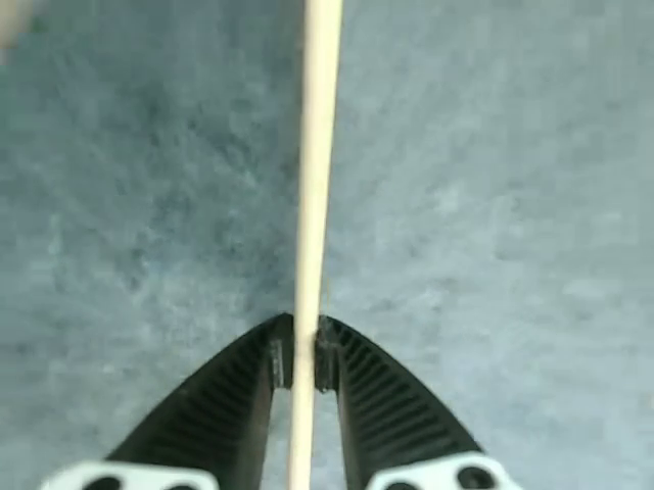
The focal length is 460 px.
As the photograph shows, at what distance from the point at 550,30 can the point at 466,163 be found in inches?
2.05

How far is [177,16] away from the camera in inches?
5.22

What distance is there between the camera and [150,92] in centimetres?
13.6

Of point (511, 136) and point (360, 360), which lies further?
point (511, 136)

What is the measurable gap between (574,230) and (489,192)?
1.54 inches

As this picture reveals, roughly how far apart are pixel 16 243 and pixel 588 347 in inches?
8.14

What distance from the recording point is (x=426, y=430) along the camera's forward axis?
0.285ft

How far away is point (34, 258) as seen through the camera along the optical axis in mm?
139

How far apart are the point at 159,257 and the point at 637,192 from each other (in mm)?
175

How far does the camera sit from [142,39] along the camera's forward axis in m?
0.132

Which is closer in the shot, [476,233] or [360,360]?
[360,360]

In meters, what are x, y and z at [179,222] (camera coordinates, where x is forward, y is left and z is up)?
(0.145, 0.050, 0.007)

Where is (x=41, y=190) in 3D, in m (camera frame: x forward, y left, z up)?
(0.135, 0.087, 0.016)

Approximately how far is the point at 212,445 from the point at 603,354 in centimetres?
16.9

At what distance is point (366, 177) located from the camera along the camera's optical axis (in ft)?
0.506

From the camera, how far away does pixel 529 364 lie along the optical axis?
18.3 centimetres

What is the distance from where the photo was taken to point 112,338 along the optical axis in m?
0.147

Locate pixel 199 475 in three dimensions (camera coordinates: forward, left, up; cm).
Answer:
(7.6, 2.3, -3.8)

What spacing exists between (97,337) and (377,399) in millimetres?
98

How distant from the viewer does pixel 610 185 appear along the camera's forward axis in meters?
0.174
